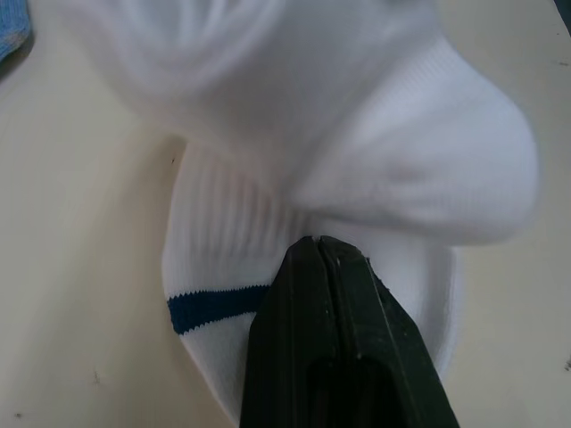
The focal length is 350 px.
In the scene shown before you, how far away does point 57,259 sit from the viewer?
0.339ft

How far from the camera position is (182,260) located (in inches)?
3.49

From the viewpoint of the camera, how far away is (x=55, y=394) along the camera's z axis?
87mm

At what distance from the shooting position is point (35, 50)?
0.147m

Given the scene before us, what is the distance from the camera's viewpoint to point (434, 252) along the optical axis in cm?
9.5

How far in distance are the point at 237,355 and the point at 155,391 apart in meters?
0.025

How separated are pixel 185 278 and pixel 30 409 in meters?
0.050

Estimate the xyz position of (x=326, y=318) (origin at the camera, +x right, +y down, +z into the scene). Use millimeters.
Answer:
(7, 18, 61)

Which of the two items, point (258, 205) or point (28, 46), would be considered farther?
point (28, 46)

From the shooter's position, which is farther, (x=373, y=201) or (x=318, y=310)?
(x=373, y=201)

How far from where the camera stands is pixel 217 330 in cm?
8.1

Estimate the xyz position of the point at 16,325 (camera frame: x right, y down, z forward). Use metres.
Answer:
(-0.072, 0.031, 0.095)

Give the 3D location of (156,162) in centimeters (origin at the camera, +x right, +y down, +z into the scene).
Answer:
(-4.2, -1.6, 11.5)

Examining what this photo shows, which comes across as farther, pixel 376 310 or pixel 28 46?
pixel 28 46

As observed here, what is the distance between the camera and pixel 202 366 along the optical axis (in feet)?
0.257

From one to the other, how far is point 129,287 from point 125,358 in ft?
0.060

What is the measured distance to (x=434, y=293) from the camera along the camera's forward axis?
94 millimetres

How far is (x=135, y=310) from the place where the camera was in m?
0.094

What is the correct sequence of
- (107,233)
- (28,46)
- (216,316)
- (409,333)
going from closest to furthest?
(409,333) → (216,316) → (107,233) → (28,46)

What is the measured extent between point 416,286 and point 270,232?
4.2 centimetres

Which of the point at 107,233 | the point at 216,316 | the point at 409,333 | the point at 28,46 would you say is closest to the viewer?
the point at 409,333

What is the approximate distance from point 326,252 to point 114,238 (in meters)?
0.065

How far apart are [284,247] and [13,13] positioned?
166 millimetres
